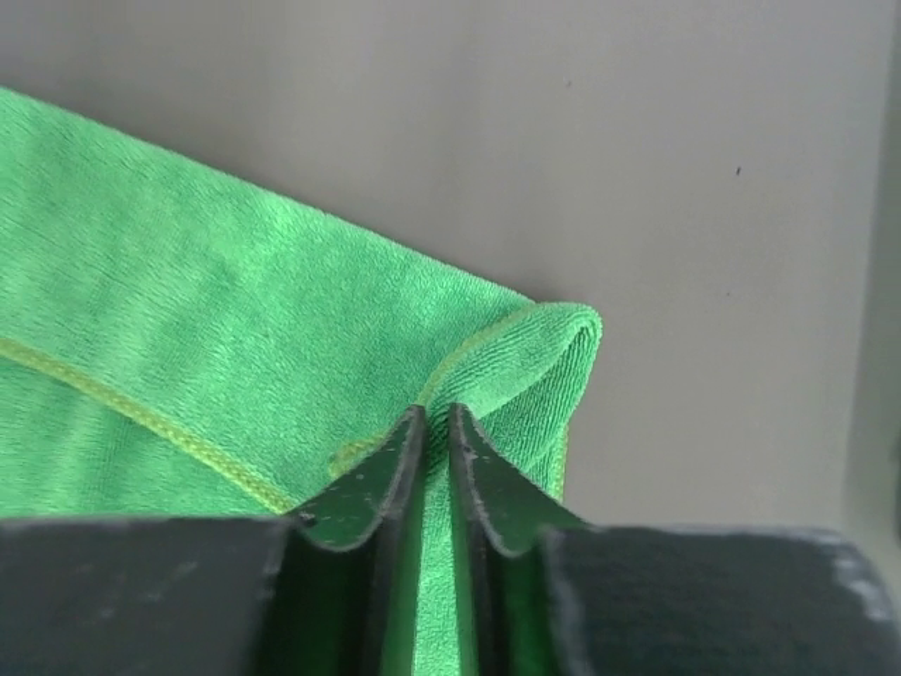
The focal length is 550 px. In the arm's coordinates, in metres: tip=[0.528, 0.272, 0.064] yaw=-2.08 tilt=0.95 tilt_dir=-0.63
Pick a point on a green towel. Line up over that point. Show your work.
Green towel: at (214, 344)
Spot straight below the gripper: (432, 415)
Gap right in the image ≈ -0.065 m
Gap up in the image ≈ 0.021 m
Image right, in the arm's axes = (cos(yaw), sin(yaw)) = (cos(-2.08), sin(-2.08)) = (-0.487, -0.873)
Image up, in the arm's axes = (-sin(yaw), cos(yaw)) = (0.873, -0.487)
Move = gap right × image right + gap up × image up = -0.065 × (-0.487, -0.873) + 0.021 × (0.873, -0.487) = (0.050, 0.047) m
Target = tip + move = (0.528, 0.272) + (0.050, 0.047) = (0.578, 0.319) m
Distance to move = √(0.050² + 0.047²) = 0.069 m
Already lined up (within 0.02 m)? 0.069 ≥ 0.02, so no
